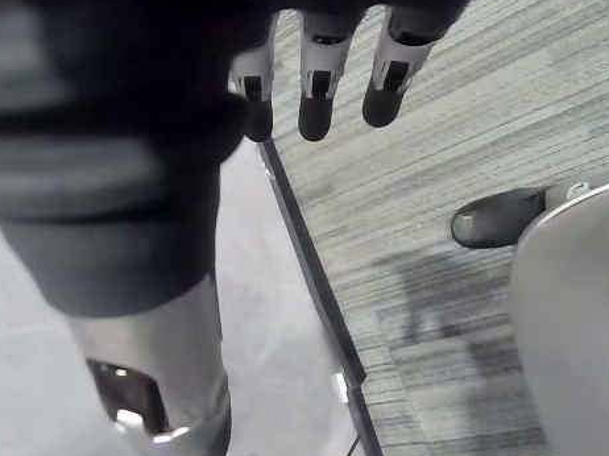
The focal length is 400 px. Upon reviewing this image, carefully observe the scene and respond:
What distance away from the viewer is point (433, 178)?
614 mm

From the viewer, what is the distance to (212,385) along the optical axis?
72 mm

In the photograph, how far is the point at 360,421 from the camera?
61.8 cm

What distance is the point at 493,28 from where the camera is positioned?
1.926 ft

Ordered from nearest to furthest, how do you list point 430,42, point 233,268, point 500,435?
point 430,42, point 233,268, point 500,435

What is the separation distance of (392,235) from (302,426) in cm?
31.1

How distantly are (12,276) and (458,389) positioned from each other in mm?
586

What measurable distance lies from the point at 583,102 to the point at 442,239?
0.242m

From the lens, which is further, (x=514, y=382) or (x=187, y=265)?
(x=514, y=382)

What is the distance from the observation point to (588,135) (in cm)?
55.0

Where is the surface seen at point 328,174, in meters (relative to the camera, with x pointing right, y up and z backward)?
(0.040, 0.091, -0.672)

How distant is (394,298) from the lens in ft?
2.079

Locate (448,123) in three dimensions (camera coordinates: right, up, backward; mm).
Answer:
(208, 153, -606)

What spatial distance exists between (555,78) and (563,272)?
0.520 meters

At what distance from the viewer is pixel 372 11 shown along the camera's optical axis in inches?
25.43

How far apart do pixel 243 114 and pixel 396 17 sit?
0.249ft

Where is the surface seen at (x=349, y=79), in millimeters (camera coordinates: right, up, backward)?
(73, 242, -659)

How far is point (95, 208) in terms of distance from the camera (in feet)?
0.146

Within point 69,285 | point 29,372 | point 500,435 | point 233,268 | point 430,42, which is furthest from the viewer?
point 500,435

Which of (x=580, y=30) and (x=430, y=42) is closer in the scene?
(x=430, y=42)

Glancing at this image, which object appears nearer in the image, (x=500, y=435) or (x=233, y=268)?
(x=233, y=268)

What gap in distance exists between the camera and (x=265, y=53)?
4.59 inches

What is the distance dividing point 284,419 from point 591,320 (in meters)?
0.370
